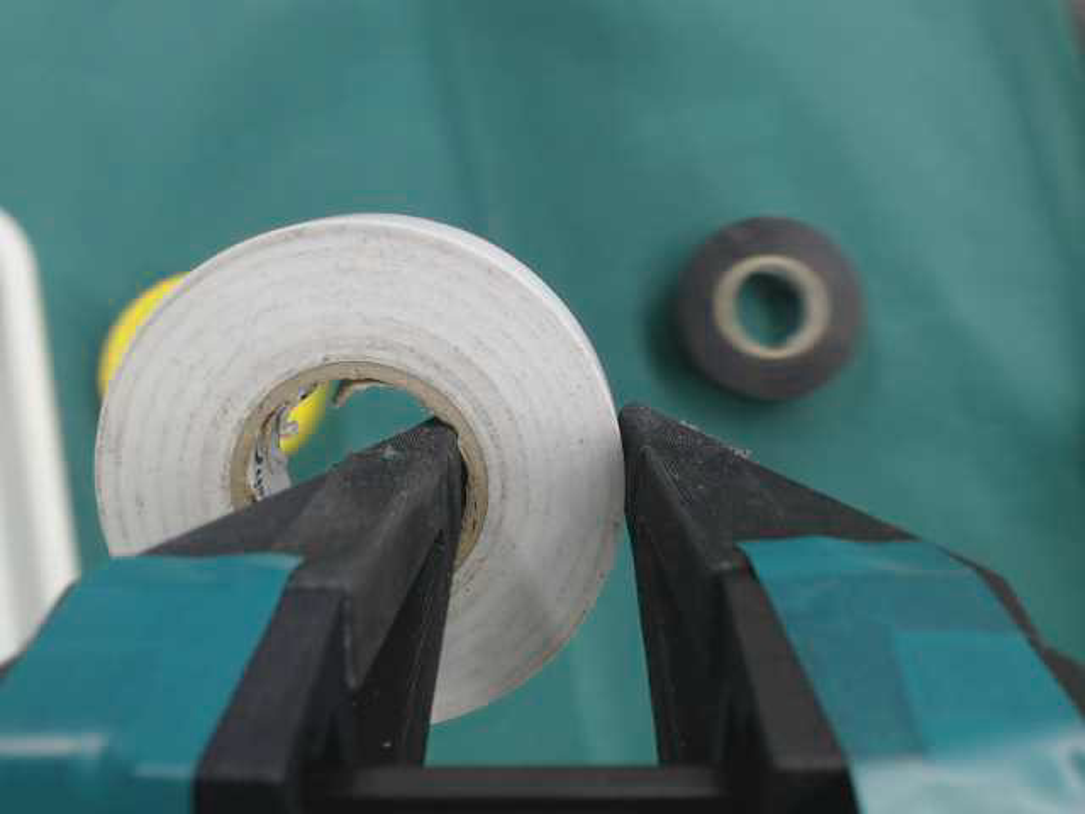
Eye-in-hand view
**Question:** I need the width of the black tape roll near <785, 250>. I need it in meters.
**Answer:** Around 0.066 meters

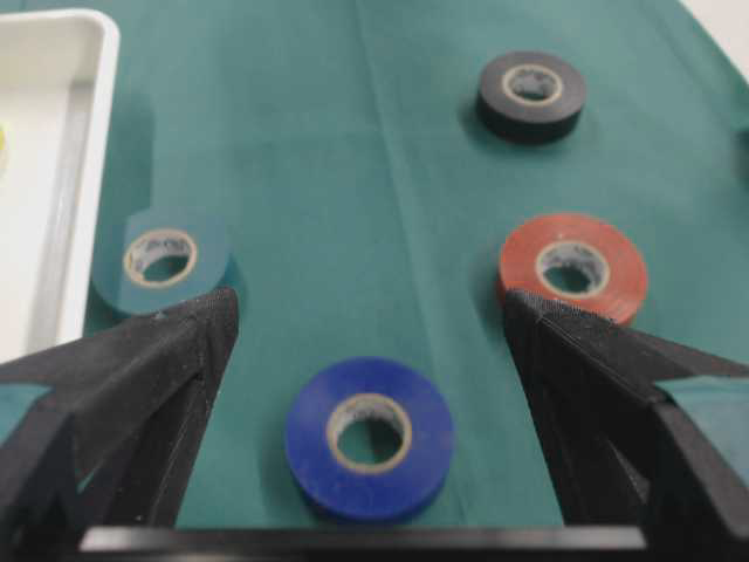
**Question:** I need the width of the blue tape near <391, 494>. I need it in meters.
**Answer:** Around 0.072 meters

